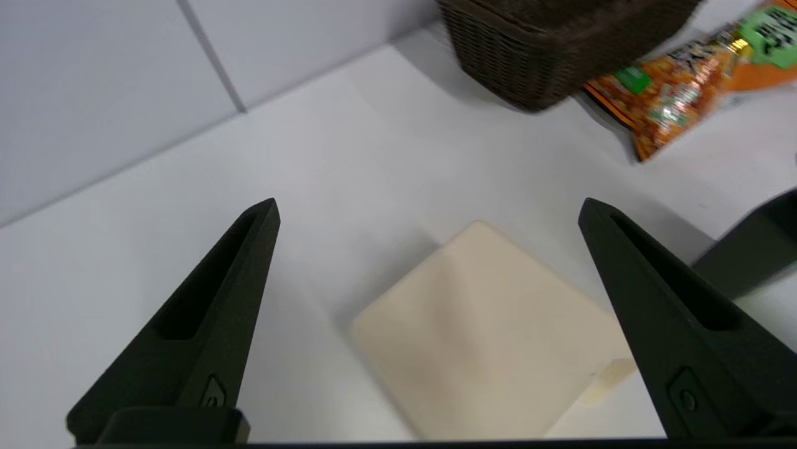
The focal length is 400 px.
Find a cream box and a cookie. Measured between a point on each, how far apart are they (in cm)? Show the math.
Cream box: pixel (492, 330), depth ≈ 20.9 cm
Cookie: pixel (679, 88), depth ≈ 34.2 cm
Gap across the image ≈ 25.8 cm
Depth gap = 34.2 − 20.9 = 13.3 cm
Distance = √(gap across the image² + depth gap²) = √(25.8² + 13.3²) = 29.0 cm
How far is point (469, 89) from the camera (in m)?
0.457
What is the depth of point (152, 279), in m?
0.361
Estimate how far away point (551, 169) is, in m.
0.380
